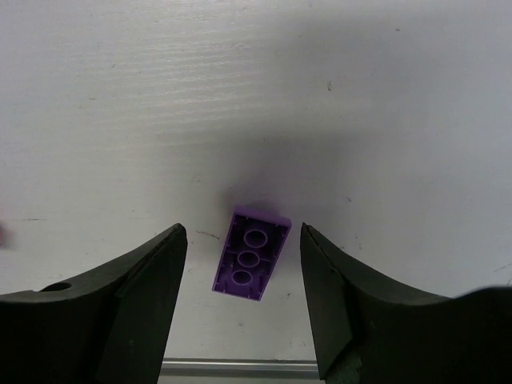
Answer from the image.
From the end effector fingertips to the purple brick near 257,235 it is 2.8 cm.
